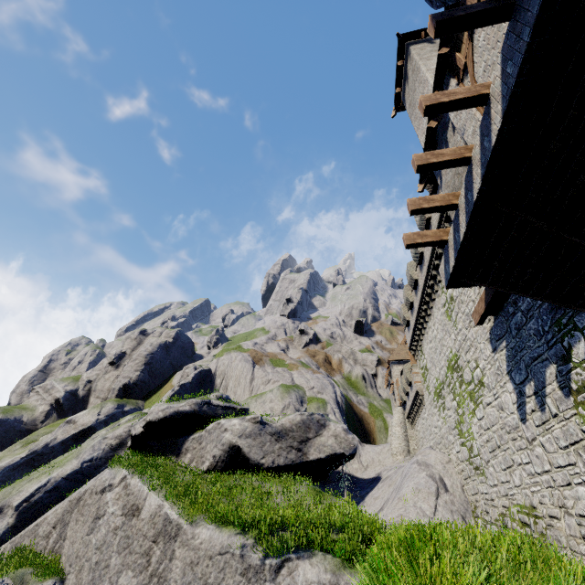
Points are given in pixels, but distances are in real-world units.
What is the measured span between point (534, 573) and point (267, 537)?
10994 mm

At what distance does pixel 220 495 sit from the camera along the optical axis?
18234mm

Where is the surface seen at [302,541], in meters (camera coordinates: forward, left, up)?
(13.33, -0.44, -11.35)

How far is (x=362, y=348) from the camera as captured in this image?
7238cm

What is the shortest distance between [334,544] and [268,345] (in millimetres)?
55881

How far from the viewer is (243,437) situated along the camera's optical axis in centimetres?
2302

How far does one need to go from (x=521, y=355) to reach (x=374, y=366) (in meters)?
56.2

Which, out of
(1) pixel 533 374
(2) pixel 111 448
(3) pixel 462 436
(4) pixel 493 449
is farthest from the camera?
(2) pixel 111 448

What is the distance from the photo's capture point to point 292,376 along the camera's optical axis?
50.3 m

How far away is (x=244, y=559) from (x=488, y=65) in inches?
786

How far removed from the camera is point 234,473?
2233cm

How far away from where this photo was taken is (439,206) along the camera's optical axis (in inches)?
356

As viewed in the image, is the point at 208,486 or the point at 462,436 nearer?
the point at 462,436

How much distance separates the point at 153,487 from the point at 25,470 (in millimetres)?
38593

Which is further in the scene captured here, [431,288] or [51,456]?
[51,456]

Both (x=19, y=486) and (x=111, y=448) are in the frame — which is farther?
(x=111, y=448)

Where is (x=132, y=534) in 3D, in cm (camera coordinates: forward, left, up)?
(1709, 932, -1413)

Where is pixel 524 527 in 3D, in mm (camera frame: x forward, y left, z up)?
(10852, -8596, -8732)

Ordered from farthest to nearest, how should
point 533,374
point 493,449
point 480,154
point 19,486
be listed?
point 19,486 → point 493,449 → point 533,374 → point 480,154

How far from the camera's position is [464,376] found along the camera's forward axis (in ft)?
52.9

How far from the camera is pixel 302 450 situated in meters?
25.2

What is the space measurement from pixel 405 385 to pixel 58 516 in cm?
3144

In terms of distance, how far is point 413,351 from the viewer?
93.4ft
